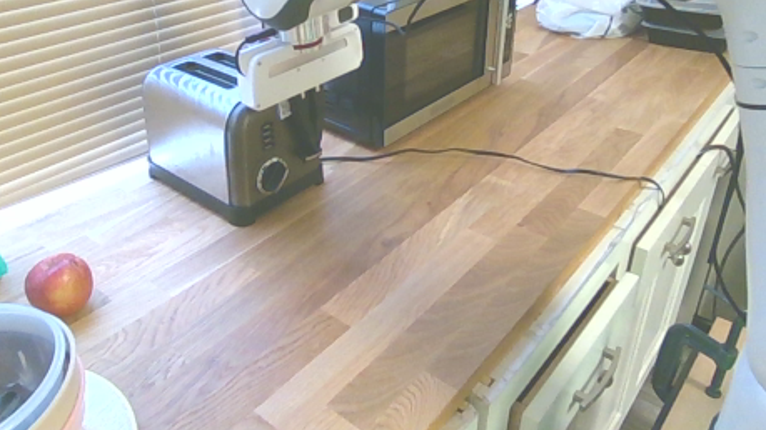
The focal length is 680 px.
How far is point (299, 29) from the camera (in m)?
0.855
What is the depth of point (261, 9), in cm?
72.4
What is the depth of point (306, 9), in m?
0.721
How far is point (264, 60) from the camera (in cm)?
85.3
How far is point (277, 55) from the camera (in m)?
0.865
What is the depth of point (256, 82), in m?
0.853
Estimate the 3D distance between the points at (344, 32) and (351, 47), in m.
0.032
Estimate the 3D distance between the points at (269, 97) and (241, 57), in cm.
6.5
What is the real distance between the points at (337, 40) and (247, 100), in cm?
15.9
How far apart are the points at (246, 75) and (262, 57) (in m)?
0.031
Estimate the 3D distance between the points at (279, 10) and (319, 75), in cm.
21.9
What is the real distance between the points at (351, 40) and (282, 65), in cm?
12.0
